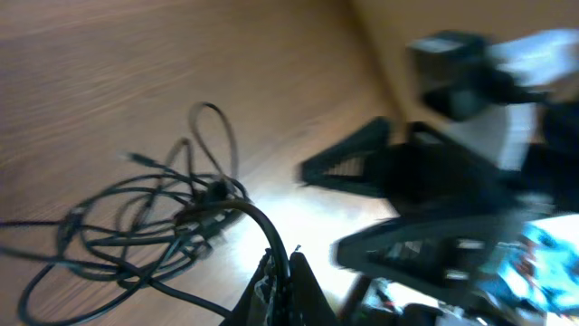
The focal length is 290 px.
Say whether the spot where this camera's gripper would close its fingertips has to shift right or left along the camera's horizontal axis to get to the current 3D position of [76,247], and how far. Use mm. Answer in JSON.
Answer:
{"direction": "left", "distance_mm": 215}

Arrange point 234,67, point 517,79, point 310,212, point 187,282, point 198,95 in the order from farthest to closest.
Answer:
point 310,212 > point 234,67 > point 198,95 > point 187,282 > point 517,79

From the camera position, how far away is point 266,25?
533mm

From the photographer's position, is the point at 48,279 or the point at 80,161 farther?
the point at 80,161

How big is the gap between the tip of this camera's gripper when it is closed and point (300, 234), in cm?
41.9

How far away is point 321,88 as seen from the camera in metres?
0.611

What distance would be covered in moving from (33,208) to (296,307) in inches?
12.79

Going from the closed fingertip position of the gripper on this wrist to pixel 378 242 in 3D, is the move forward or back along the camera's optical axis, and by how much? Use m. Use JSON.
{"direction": "forward", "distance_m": 0.043}

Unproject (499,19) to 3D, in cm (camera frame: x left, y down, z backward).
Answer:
(-44.6, -30.6, -61.9)

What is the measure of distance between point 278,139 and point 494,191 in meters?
0.389

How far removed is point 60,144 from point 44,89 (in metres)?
0.058

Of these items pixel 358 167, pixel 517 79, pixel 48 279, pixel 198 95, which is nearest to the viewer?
pixel 517 79

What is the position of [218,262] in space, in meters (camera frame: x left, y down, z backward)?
(0.097, 0.133, -0.395)

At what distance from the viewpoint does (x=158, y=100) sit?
1.234 ft

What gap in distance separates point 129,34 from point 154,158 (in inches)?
6.21

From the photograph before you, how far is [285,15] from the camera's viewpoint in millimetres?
574

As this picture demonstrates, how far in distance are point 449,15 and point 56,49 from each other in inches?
29.27

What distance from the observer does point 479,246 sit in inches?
5.39

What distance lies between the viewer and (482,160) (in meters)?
0.161

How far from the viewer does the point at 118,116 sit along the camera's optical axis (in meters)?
0.341

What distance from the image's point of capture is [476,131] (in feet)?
0.558

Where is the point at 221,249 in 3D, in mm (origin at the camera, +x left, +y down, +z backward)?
(94, 117, -401)

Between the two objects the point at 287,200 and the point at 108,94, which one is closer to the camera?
the point at 108,94

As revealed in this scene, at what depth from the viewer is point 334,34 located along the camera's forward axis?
680 millimetres

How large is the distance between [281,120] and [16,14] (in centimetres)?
35.1

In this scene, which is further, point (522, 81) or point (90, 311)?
point (90, 311)

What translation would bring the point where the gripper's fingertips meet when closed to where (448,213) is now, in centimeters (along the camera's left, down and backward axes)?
(-7.4, -1.1, -4.0)
